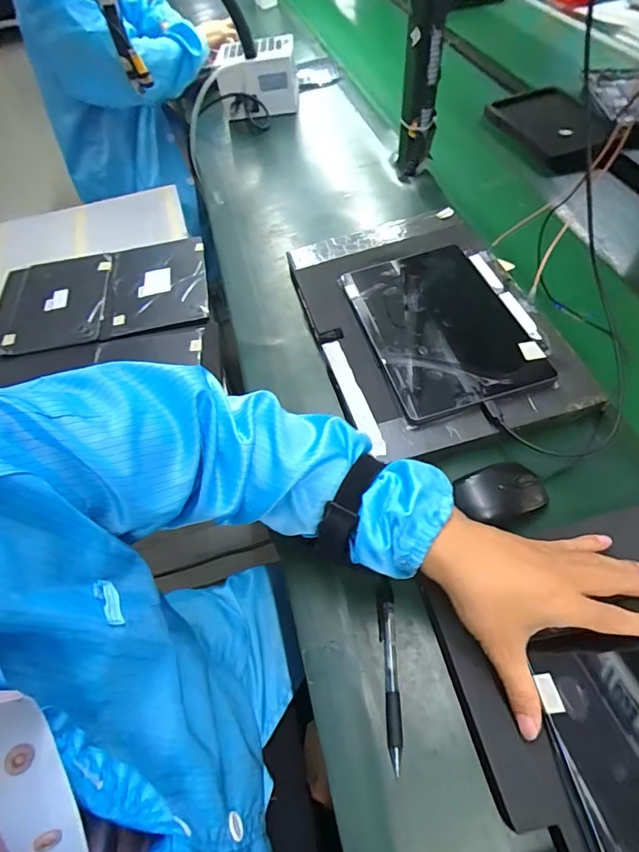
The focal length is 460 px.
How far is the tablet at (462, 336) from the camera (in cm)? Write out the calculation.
Opposite edges: (375, 356), (524, 307)
Real span parallel to the image plane ≈ 19.0 cm
Span in pixels = √((524 − 375)² + (356 − 307)²) = 157 px
Distance = focal length × real span / span in pixels = 460 × 19.0 / 157 = 55.7 cm
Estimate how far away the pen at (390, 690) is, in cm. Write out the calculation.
Opposite edges: (383, 579), (397, 778)
Real span parallel to the image plane ≈ 16.6 cm
Span in pixels = √((397 − 383)² + (778 − 579)²) = 199 px
Distance = focal length × real span / span in pixels = 460 × 16.6 / 199 = 38.4 cm
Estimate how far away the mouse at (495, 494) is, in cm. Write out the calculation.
Opposite edges: (453, 493), (548, 494)
Real span parallel to the image plane ≈ 9.2 cm
Span in pixels = √((548 − 453)² + (494 − 493)²) = 95 px
Distance = focal length × real span / span in pixels = 460 × 9.2 / 95 = 44.5 cm
